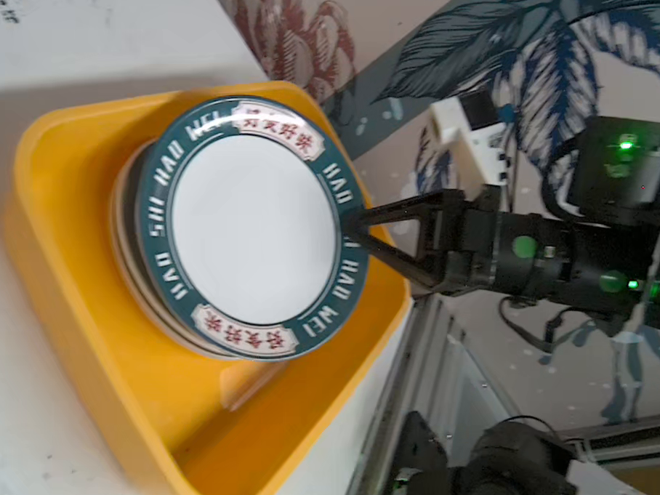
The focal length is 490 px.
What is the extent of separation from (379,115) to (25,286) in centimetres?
48.4

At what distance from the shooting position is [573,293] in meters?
0.367

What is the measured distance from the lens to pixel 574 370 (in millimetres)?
736

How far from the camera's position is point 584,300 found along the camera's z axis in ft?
1.212

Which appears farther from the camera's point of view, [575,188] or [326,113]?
[326,113]

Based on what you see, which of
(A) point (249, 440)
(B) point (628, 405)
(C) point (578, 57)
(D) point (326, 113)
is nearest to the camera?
(A) point (249, 440)

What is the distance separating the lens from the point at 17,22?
0.348m

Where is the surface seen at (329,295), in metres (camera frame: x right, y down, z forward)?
(-0.003, 0.033, 0.375)

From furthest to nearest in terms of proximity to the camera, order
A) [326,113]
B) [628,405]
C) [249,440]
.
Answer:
[628,405] → [326,113] → [249,440]

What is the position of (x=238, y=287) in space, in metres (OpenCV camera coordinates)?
(-0.066, 0.026, 0.337)

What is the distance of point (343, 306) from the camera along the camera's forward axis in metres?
0.376

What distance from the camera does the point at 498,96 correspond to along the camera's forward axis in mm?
594

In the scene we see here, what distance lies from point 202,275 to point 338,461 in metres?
0.229

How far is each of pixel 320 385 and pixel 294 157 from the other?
0.169 m

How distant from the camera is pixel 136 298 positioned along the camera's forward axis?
12.32 inches

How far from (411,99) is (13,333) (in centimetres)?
51.0

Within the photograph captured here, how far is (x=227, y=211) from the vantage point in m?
0.346

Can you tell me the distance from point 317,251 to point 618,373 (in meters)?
0.530

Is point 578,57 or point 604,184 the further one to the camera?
point 578,57

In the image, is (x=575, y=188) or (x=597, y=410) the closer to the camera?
(x=575, y=188)

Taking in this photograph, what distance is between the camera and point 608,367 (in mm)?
714

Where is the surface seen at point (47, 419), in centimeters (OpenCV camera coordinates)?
(-16.7, 9.4, 26.7)
